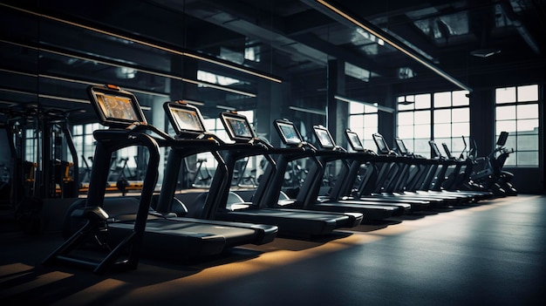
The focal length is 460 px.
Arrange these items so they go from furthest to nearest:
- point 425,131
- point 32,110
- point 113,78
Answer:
point 425,131
point 113,78
point 32,110

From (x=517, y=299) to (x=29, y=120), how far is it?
196 inches

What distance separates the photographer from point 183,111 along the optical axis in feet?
13.8

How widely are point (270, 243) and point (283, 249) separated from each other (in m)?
0.33

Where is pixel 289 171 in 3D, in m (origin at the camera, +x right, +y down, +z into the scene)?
(0.42, 0.48, 11.95)

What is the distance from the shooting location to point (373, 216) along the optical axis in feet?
18.7

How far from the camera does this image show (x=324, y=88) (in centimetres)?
1386

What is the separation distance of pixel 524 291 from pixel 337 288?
107cm

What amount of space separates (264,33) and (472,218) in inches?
224

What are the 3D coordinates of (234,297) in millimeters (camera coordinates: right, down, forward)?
(-210, 782, 2471)

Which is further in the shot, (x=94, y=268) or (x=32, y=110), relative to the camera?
(x=32, y=110)

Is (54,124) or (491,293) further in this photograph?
(54,124)

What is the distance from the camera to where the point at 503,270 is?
10.4 ft

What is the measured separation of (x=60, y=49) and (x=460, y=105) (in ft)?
39.2

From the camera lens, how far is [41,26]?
5.67m

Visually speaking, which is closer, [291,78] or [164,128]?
[164,128]

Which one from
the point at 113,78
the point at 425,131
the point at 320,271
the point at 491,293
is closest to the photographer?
the point at 491,293

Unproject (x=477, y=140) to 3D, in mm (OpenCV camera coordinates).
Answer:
(6160, -368, 13773)

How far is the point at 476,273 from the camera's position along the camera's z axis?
3.10m

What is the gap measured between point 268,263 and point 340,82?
28.9ft

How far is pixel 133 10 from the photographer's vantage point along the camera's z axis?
7.47 metres

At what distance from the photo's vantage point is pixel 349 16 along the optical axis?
19.8ft

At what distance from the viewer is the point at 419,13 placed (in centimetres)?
985
